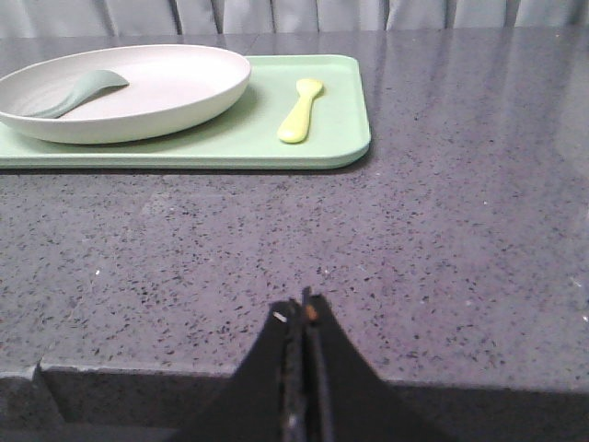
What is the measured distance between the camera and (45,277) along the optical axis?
229 mm

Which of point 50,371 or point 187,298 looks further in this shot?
point 187,298

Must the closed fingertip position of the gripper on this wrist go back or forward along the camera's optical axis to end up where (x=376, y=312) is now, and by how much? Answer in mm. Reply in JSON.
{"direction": "forward", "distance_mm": 83}

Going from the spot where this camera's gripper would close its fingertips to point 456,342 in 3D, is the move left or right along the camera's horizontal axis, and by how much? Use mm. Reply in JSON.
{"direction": "right", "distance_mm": 64}

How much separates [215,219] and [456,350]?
0.488 feet

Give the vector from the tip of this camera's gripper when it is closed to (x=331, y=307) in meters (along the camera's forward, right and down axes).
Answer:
(0.087, 0.015, 0.011)

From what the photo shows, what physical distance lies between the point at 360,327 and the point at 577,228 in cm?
14.1

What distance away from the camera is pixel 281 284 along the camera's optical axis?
0.216 m

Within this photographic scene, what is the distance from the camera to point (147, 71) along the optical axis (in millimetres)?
498

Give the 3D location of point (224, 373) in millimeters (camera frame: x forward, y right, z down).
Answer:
(176, -26, 63)

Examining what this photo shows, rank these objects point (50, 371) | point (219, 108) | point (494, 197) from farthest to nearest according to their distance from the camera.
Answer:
1. point (219, 108)
2. point (494, 197)
3. point (50, 371)

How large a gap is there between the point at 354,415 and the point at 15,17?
876 mm

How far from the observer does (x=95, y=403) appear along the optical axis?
187 millimetres

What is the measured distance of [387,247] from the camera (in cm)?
23.8

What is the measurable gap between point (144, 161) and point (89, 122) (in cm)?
4.8

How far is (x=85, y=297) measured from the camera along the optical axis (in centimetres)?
21.5

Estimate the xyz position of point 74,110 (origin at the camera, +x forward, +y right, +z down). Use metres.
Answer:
(0.417, -0.198, -0.091)

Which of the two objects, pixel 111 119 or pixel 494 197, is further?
pixel 111 119

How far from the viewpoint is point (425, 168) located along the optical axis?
310mm

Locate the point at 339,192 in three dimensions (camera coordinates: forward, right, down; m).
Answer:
(0.287, 0.030, -0.011)

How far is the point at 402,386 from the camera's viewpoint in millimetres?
170

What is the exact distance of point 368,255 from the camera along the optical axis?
0.234 metres

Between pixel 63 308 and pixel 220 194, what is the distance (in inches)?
4.52

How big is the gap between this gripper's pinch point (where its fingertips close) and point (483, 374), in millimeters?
93

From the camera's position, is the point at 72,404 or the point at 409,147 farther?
the point at 409,147

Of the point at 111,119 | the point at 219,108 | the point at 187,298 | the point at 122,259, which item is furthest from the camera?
the point at 219,108
